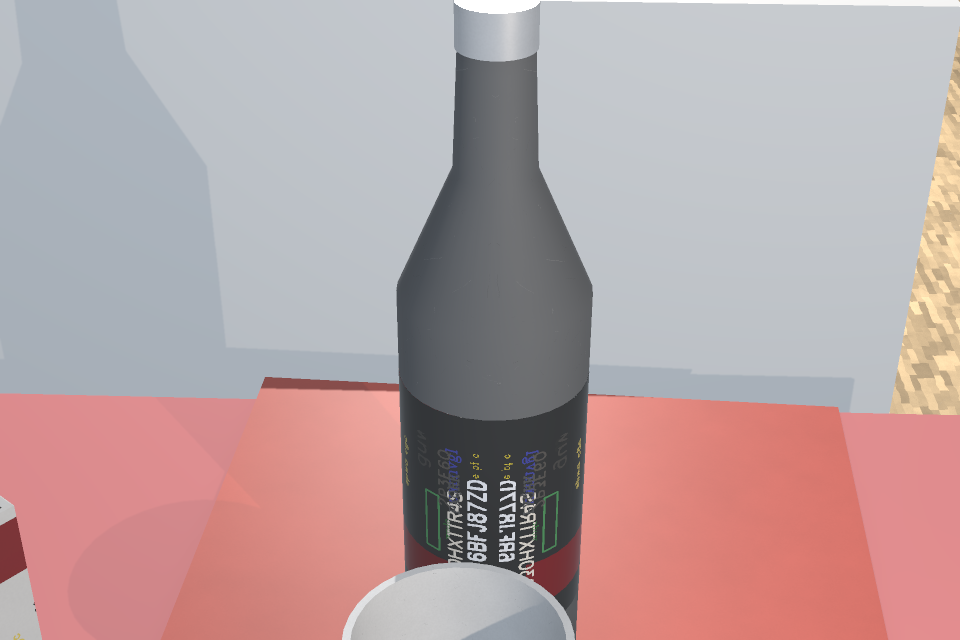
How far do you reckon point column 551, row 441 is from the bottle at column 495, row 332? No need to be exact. 58 mm
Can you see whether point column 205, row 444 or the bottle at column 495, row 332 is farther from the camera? point column 205, row 444
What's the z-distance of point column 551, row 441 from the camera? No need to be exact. 556 mm
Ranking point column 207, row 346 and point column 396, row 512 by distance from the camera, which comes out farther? point column 207, row 346
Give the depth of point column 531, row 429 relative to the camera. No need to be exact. 547 mm
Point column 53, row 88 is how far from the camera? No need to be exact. 986 mm
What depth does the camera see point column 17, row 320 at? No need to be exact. 1085 mm
